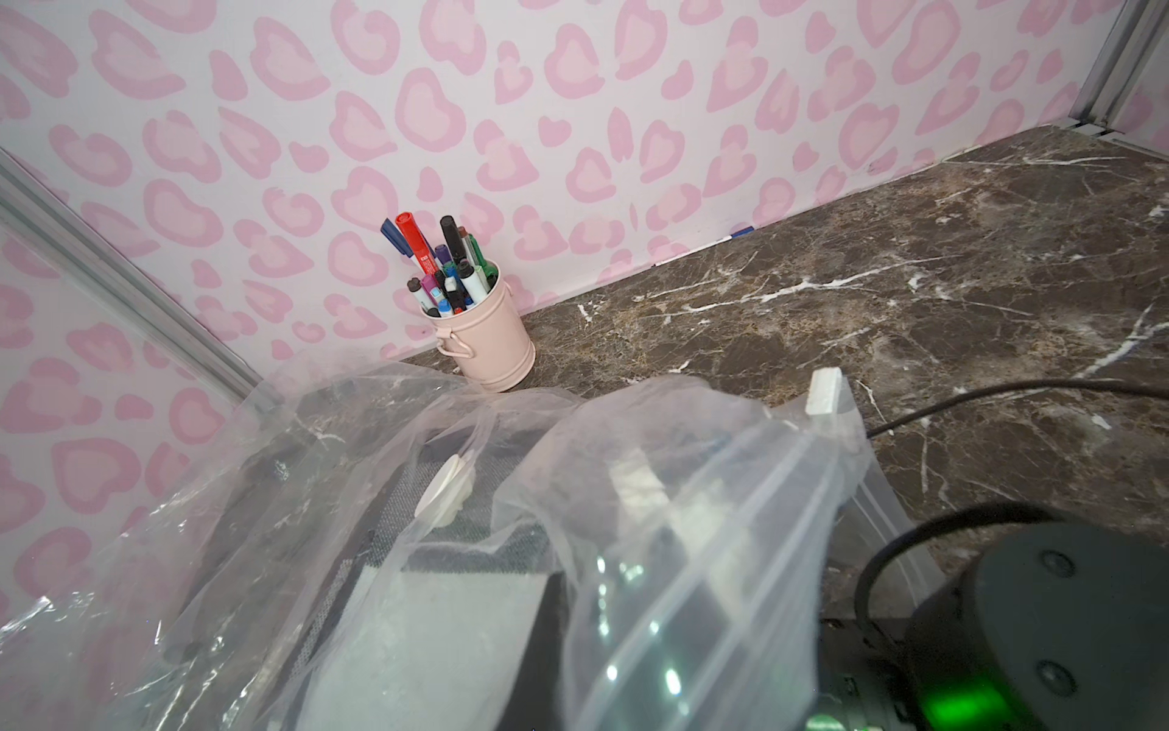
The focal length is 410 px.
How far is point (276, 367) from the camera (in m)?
0.592
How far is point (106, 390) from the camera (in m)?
0.445
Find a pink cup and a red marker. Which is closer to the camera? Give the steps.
Pink cup: at (484, 339), depth: about 42.8 cm
Red marker: at (403, 219), depth: about 36.5 cm
Compare the depths: 36.5 < 42.8
Answer: red marker
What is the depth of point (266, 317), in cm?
54.0
